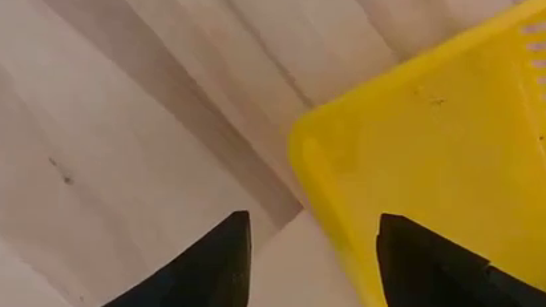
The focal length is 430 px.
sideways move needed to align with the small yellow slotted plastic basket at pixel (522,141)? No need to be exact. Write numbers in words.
Ten centimetres to the right
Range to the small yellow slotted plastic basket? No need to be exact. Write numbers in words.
Nineteen centimetres
